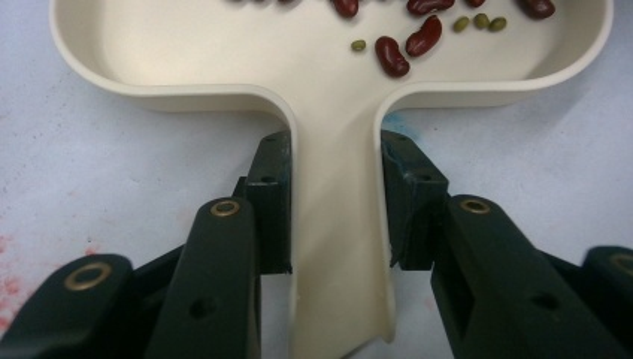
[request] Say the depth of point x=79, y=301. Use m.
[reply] about 0.049 m
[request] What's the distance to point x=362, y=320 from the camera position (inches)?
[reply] about 3.7 in
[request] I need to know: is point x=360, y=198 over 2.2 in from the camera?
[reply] yes
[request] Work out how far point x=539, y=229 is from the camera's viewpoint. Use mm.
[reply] about 106 mm
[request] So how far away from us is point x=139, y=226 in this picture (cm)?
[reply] about 11.0 cm
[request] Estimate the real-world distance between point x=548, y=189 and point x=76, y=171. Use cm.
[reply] about 16.4 cm
